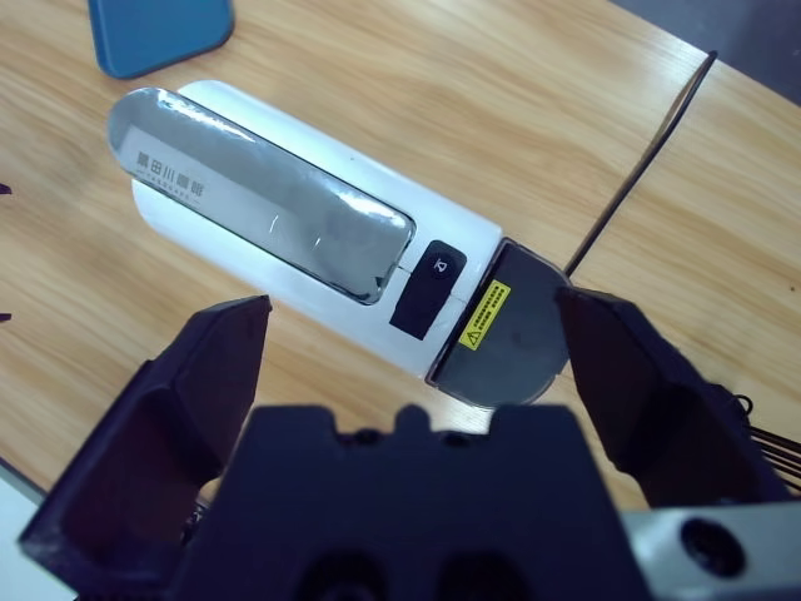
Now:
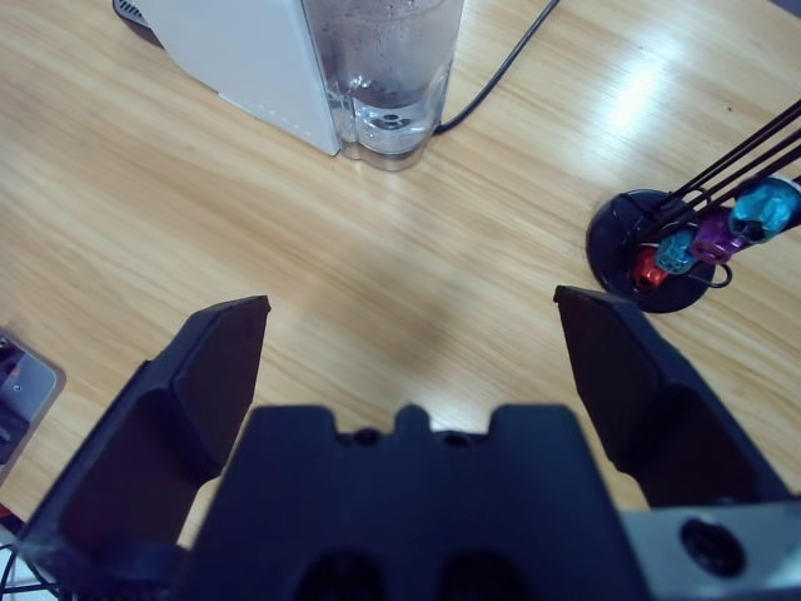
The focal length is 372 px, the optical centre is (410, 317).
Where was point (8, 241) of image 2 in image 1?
hidden
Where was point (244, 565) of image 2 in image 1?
on the gripper
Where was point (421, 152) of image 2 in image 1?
hidden
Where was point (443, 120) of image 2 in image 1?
hidden
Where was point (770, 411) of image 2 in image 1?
hidden
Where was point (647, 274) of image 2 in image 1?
hidden
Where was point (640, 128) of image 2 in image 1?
[700, 316]
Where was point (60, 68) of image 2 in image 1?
[186, 268]
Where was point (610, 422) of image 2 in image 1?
on the gripper
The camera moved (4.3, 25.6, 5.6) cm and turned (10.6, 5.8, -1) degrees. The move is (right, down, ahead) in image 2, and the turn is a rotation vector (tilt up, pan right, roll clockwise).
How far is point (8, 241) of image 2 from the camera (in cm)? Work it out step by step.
Same point in image 1: hidden, so can't triangulate
Depth by eye ≈ 30.9 cm
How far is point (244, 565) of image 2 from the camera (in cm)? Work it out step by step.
Same point in image 1: it moves with the camera, so can't triangulate
Depth by eye ≈ 4.1 cm
